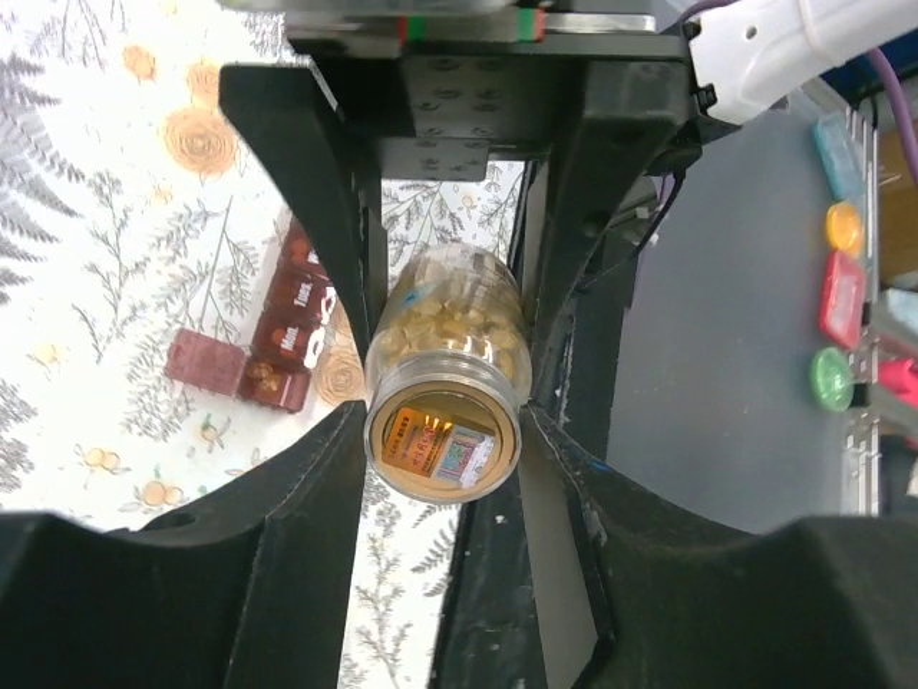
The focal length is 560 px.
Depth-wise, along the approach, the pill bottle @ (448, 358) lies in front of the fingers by 6 mm.
